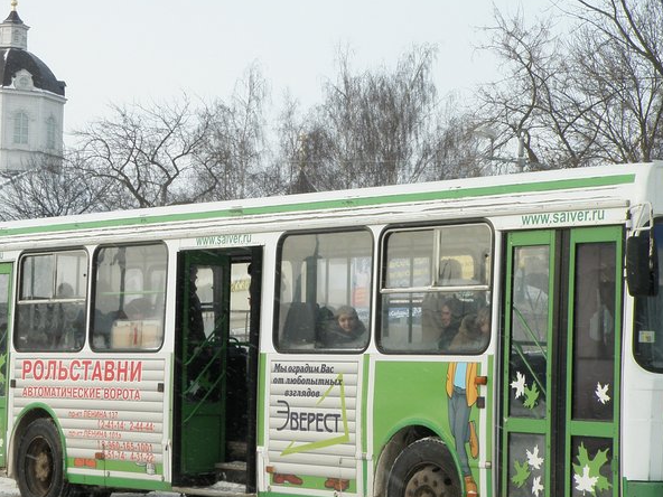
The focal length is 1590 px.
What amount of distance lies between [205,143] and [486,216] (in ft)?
139

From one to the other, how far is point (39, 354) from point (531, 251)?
6.52m

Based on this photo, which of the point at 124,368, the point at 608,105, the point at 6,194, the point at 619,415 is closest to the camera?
the point at 619,415

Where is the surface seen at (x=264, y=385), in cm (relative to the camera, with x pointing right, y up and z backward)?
(-56, -116, -1348)

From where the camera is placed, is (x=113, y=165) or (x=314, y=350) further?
(x=113, y=165)

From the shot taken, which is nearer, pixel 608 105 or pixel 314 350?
pixel 314 350

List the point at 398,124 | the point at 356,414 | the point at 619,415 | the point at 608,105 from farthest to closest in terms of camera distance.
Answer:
1. the point at 398,124
2. the point at 608,105
3. the point at 356,414
4. the point at 619,415

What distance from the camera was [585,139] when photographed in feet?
127

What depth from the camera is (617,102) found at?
38.6 m

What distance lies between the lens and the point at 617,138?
38.5m

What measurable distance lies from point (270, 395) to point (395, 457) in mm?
1544

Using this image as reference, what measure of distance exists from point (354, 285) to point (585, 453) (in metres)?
2.78

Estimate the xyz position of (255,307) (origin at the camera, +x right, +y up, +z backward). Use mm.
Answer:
(-650, -507, -13761)

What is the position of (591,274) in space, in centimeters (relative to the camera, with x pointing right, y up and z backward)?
(180, -18, -1091)

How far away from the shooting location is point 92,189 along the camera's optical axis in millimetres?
58233

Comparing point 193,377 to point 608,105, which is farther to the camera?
point 608,105

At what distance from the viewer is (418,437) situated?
40.1ft

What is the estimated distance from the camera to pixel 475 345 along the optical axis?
11.7 meters

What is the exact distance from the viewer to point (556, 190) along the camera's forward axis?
443 inches

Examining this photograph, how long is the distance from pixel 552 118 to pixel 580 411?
29111mm

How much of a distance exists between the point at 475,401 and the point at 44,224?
6.31 meters

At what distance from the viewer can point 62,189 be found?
6193 cm

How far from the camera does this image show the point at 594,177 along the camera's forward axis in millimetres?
10970
